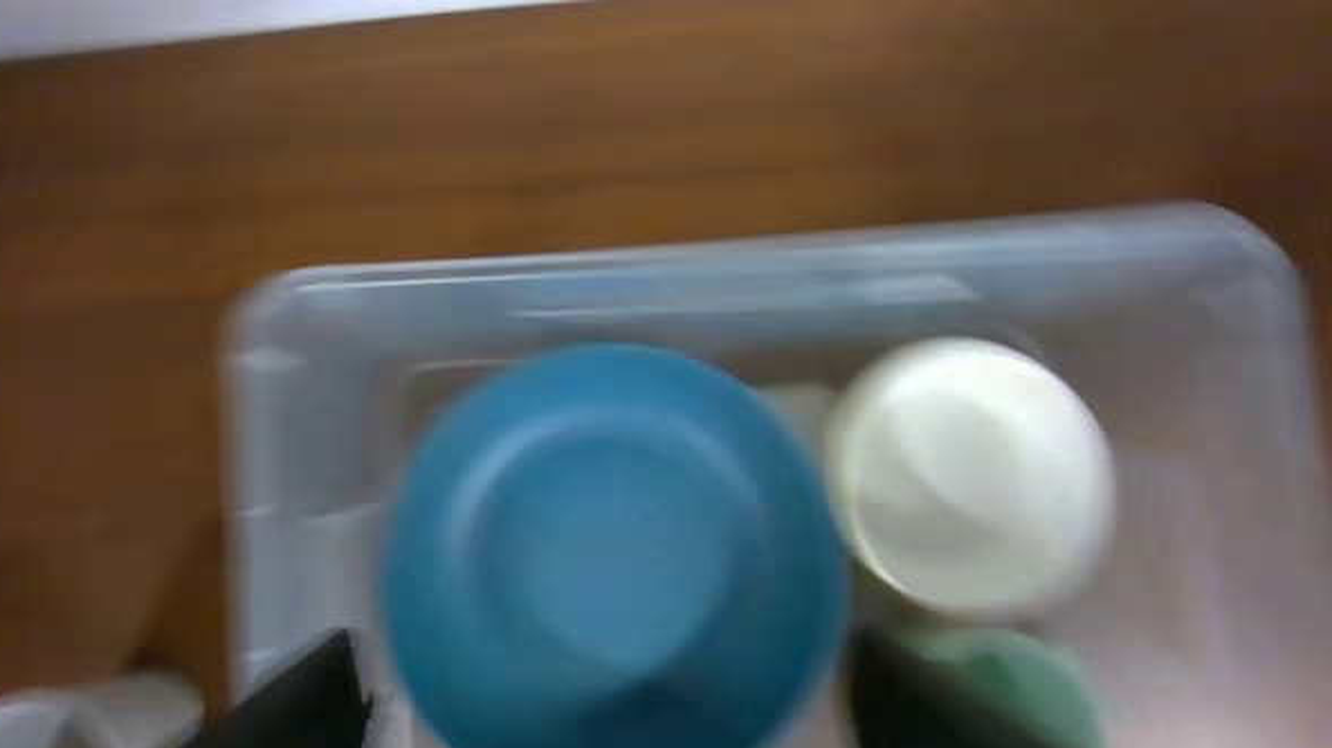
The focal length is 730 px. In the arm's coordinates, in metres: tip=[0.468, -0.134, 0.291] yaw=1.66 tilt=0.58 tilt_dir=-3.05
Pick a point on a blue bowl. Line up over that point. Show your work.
Blue bowl: pixel (616, 582)
Spot straight below the gripper: (610, 540)
Gap right in the image: about 0.003 m
Gap up in the image: about -0.020 m
Image right, in the arm's axes = (cos(yaw), sin(yaw)) = (cos(1.66), sin(1.66)) = (-0.089, 0.996)
Image up, in the arm's axes = (-sin(yaw), cos(yaw)) = (-0.996, -0.089)
Move = gap right * image right + gap up * image up = 0.003 * (-0.089, 0.996) + (-0.020) * (-0.996, -0.089) = (0.020, 0.005) m
Target = tip + move = (0.468, -0.134) + (0.020, 0.005) = (0.488, -0.129) m
Length of the move = sqrt(0.020^2 + 0.005^2) = 0.021 m
Lined up before moving (within 0.02 m)? 0.021 >= 0.02, so no
